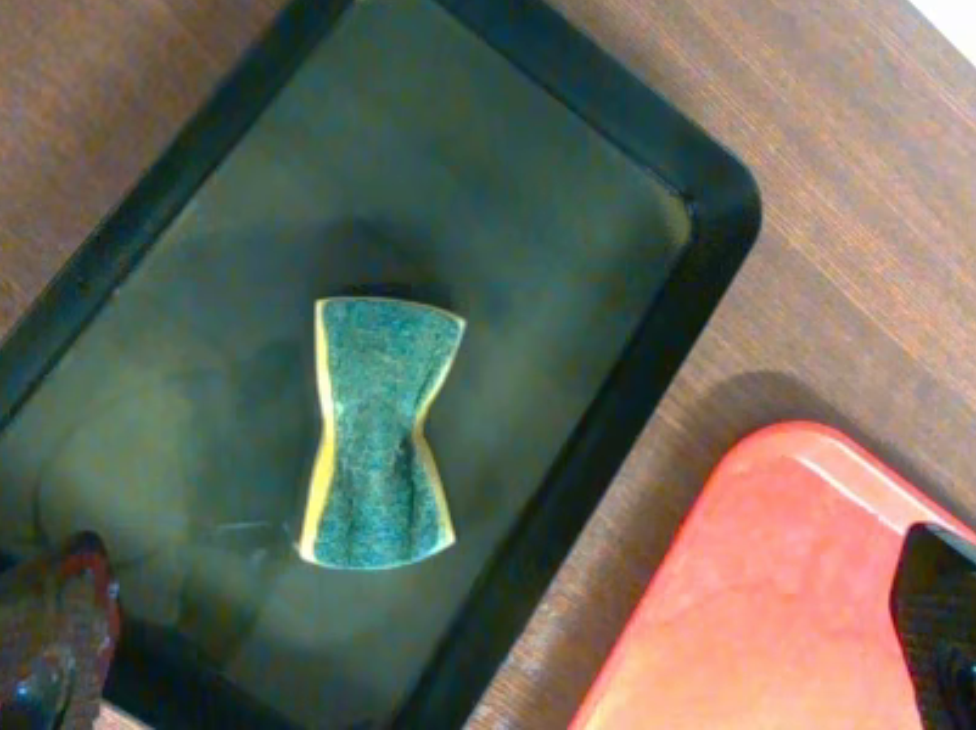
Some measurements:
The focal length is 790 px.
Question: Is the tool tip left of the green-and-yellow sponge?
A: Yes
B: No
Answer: B

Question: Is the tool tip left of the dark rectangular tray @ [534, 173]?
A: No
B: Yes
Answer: B

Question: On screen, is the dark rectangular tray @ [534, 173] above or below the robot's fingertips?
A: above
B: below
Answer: A

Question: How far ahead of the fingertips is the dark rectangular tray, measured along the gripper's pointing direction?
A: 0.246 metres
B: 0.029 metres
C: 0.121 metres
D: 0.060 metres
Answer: A

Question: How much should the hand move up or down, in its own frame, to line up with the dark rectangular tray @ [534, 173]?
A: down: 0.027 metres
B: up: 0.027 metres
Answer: A

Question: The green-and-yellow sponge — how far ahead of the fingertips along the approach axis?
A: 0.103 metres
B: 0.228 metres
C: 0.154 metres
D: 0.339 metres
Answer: C

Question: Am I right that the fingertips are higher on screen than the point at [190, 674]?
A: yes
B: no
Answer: A

